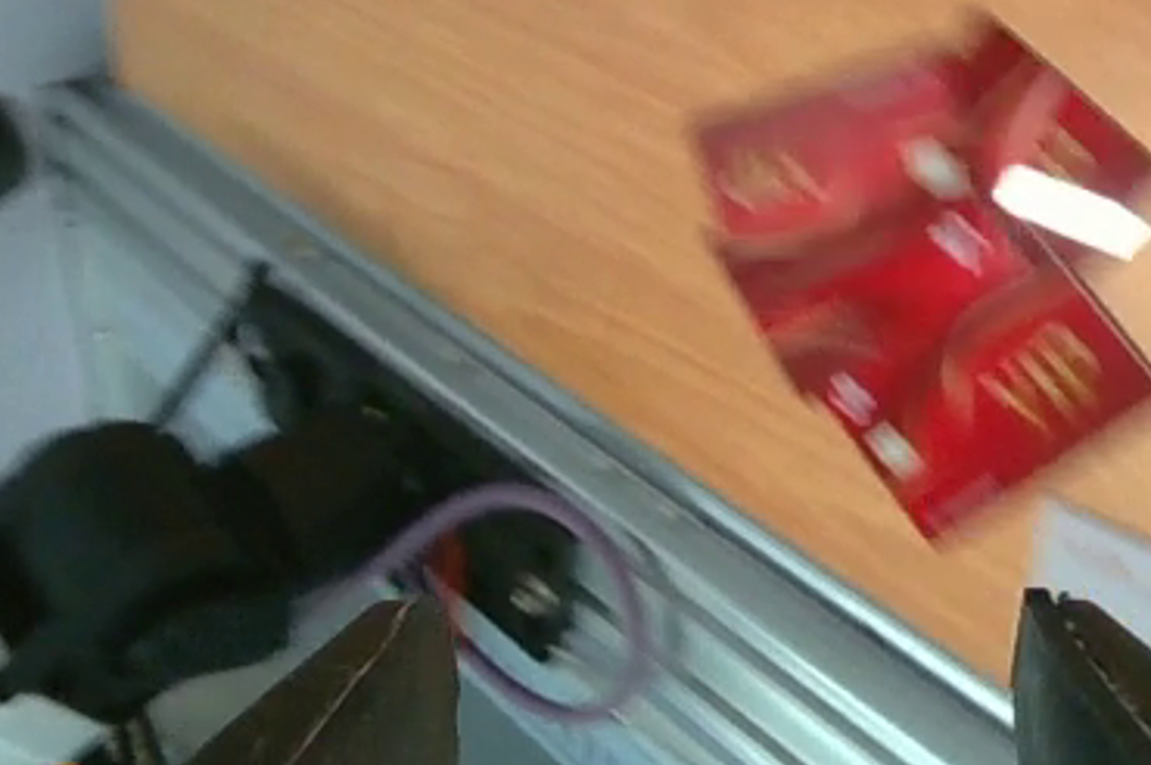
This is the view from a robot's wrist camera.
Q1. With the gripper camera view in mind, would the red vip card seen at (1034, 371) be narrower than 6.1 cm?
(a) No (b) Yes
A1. b

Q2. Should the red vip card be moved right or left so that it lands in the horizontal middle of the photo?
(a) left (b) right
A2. a

